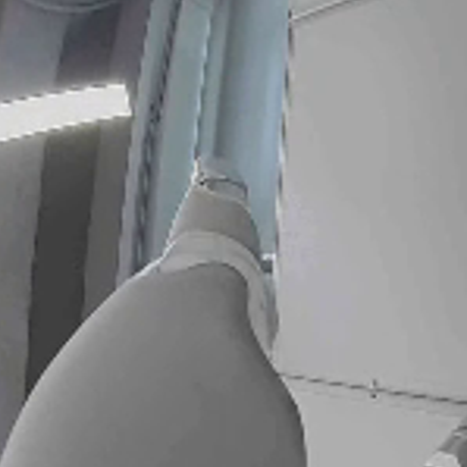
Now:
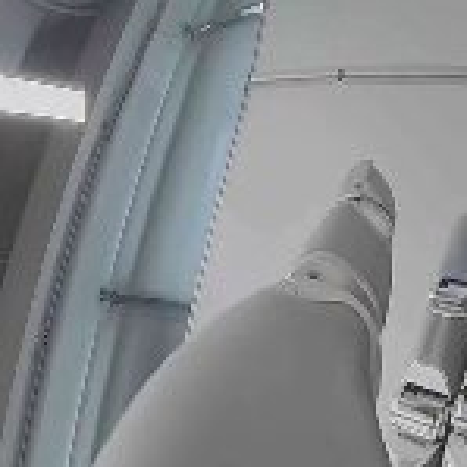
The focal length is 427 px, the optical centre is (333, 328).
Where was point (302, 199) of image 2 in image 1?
[371, 131]
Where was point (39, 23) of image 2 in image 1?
[65, 29]
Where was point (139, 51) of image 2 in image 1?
[172, 23]
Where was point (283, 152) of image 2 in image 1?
[342, 85]
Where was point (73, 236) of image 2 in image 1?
[142, 226]
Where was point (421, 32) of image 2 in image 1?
out of view
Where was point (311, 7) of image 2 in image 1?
out of view
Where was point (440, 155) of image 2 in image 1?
out of view
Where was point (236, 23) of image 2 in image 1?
out of view
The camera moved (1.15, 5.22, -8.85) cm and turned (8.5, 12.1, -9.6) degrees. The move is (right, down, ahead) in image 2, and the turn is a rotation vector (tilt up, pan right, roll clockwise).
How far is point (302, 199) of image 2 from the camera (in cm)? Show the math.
Match in image 1: (371, 131)
Lens distortion: too large to triangulate
Depth by eye ≈ 122.5 cm
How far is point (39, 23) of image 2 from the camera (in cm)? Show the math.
Match in image 1: (65, 29)
Lens distortion: too large to triangulate
Depth by eye ≈ 170.3 cm
